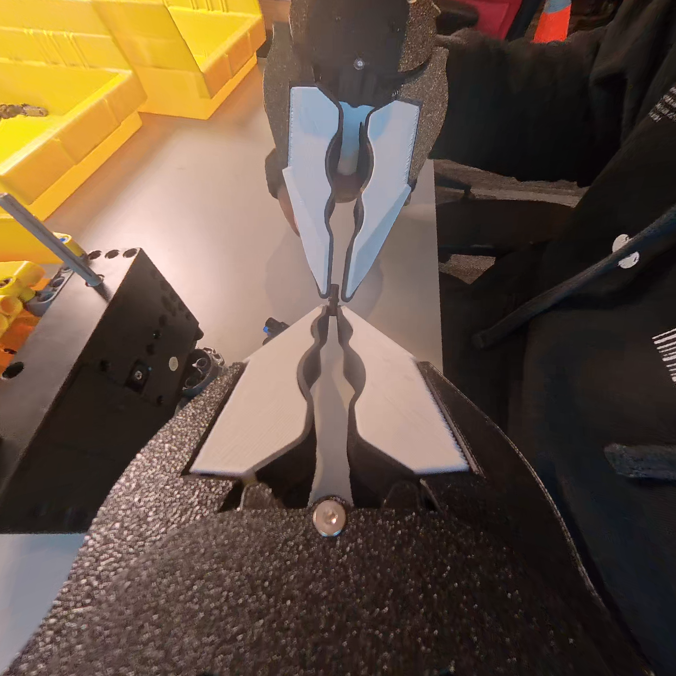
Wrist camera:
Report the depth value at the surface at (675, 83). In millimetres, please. 154
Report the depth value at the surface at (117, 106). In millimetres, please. 301
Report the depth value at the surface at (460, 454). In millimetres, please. 68
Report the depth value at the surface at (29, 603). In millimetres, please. 137
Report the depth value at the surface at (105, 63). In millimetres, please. 311
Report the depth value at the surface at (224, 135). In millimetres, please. 348
